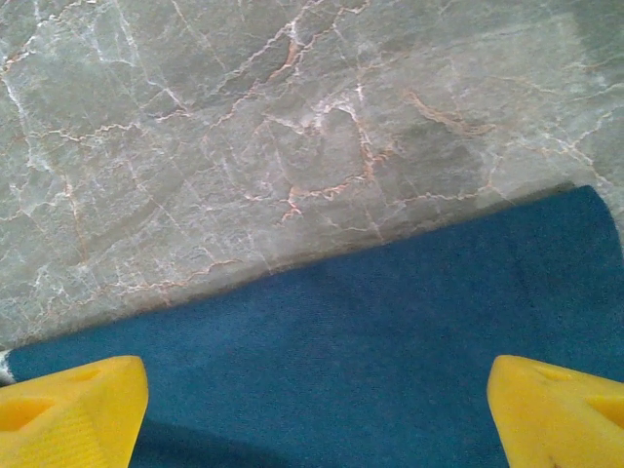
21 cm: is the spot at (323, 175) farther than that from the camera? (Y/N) N
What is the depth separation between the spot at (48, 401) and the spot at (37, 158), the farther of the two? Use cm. 10.5 cm
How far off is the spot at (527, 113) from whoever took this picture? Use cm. 11.5 cm
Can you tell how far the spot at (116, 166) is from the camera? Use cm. 16.2 cm
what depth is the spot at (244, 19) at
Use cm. 13.5 cm
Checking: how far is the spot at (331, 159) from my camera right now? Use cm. 13.5 cm
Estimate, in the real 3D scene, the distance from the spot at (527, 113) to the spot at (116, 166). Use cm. 15.8 cm
